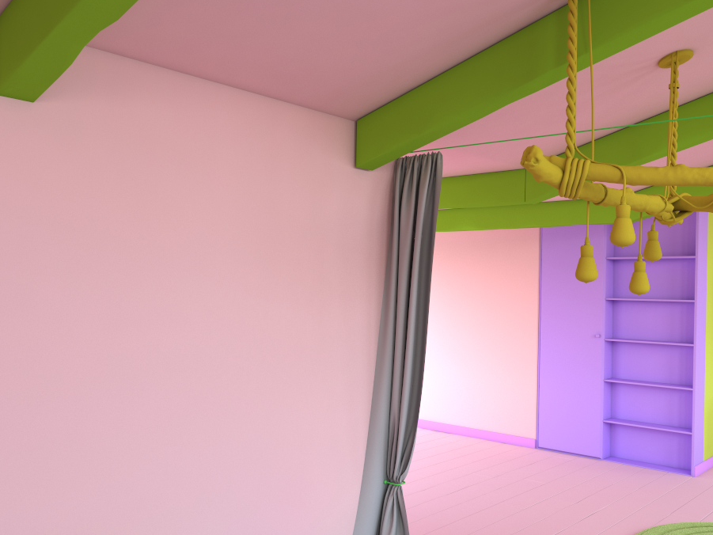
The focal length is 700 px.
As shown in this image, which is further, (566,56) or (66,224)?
(566,56)

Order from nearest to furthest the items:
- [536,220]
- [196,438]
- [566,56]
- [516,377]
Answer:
[566,56]
[196,438]
[536,220]
[516,377]

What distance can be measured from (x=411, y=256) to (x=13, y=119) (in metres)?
2.38

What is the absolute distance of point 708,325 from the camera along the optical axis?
303 inches

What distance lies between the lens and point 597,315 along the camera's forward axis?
809 cm

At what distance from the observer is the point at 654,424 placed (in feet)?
25.6

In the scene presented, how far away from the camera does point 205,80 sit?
3.40 m

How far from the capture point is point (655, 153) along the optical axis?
4.97m

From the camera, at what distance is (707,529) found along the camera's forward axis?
5.53 m

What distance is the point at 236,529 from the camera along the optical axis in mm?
3513

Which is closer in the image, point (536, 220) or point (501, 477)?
point (501, 477)

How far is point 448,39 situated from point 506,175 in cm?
250

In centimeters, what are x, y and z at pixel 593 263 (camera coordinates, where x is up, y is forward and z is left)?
(2, 323, -110)

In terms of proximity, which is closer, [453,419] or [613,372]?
[613,372]

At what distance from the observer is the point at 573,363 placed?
27.1 feet

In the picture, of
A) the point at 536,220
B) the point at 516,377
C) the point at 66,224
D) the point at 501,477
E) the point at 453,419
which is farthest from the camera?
the point at 453,419

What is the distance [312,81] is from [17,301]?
1762mm

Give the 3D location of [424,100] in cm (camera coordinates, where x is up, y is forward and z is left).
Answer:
(90, 383, -37)

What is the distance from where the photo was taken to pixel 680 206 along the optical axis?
400 cm

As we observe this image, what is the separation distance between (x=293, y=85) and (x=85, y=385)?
1775 millimetres

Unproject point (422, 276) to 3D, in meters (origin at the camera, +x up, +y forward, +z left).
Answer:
(-0.06, 4.30, -0.41)

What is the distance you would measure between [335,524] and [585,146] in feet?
10.8

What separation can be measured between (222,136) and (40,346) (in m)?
1.31
